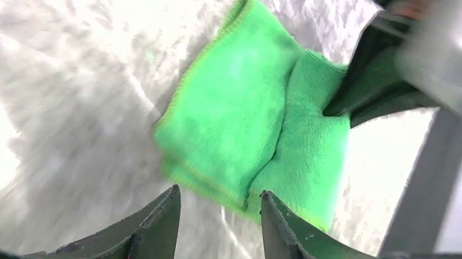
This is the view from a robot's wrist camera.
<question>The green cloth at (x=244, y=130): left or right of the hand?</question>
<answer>Right.</answer>
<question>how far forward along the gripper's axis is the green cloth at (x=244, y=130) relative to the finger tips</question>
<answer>About 8.6 cm.</answer>
